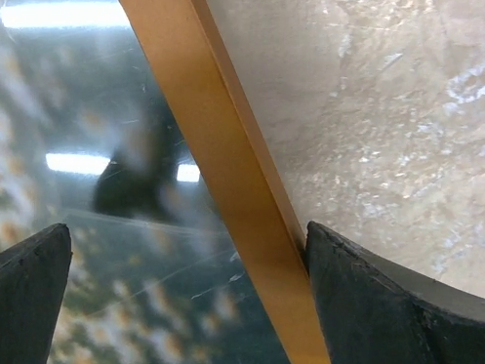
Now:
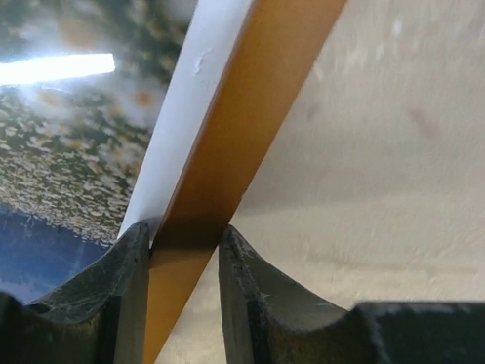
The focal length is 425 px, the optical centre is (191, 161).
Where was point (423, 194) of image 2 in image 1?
out of view
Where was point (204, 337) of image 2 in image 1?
out of view
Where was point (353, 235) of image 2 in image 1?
out of view
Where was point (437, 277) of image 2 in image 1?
out of view
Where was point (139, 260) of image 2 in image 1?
on the gripper
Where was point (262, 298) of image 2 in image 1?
on the gripper
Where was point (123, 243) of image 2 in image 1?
on the gripper
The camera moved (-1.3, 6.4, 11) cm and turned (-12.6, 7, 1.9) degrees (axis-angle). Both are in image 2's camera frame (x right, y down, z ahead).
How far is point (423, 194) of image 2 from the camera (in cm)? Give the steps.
In image 1: out of view, so can't triangulate
Estimated depth ≈ 15.2 cm
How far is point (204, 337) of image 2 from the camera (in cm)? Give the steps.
In image 1: out of view, so can't triangulate
Estimated depth ≈ 20.2 cm
